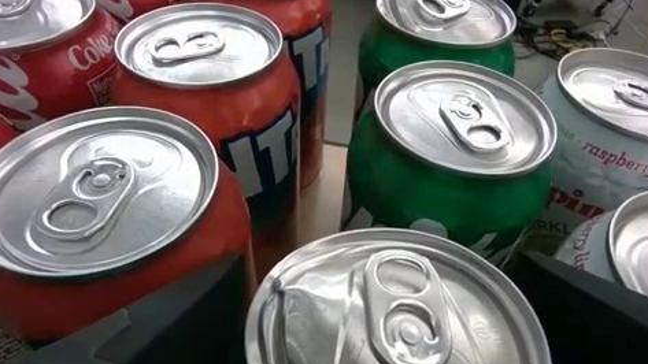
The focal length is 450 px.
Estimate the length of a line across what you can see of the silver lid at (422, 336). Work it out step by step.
Physical size ≈ 4.9 cm
Opposite edges: (245, 338), (544, 336)
Size in the image = √((544 − 245)² + (338 − 336)²) = 299 px
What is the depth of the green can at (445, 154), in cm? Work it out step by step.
Physical size ≈ 6.0 cm
Opposite edges: (352, 134), (549, 177)
Size in the image = √((549 − 352)² + (177 − 134)²) = 202 px
Distance = focal length × physical size / size in the image = 450 × 6.0 / 202 = 13.4 cm
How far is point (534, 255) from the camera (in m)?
0.100
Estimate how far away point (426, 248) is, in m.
0.080
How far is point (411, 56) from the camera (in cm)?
16.9
